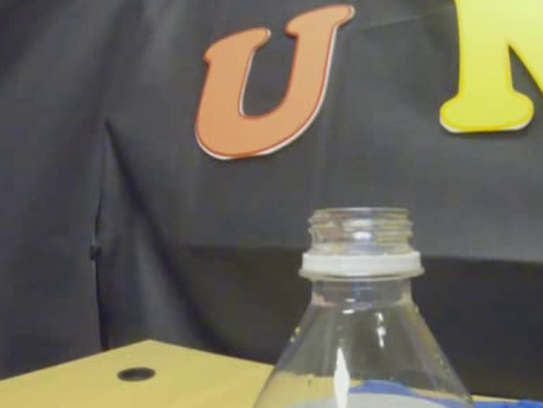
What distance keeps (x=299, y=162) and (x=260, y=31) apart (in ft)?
1.133

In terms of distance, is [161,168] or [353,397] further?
[161,168]

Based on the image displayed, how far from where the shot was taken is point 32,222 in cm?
91.6

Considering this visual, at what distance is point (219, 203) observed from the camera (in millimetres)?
744

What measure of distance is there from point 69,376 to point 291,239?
1.383 ft

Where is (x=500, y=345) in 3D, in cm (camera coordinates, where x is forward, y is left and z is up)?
(42.1, -25.0, -17.2)

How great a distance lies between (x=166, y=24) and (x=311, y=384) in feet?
3.768

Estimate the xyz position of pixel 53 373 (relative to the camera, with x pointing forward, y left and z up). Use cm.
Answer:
(62.1, 37.1, -27.8)

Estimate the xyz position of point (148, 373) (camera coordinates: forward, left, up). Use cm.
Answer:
(60.8, 19.5, -27.1)

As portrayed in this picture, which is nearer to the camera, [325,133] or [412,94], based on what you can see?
[412,94]

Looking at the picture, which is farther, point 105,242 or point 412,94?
point 105,242

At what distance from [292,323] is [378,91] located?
389mm

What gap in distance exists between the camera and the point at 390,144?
55.9cm

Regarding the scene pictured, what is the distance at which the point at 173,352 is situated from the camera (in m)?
0.723

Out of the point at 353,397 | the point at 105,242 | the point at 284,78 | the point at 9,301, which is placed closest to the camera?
the point at 353,397

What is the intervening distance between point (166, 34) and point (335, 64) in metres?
0.575

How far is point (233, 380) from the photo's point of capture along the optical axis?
0.554 meters

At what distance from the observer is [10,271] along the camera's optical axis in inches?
33.95

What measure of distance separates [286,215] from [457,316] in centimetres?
29.1

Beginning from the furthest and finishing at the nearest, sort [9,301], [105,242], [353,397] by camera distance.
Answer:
[105,242] → [9,301] → [353,397]

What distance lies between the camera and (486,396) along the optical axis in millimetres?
425

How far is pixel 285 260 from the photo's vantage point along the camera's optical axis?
631 mm

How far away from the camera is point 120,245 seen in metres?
0.944
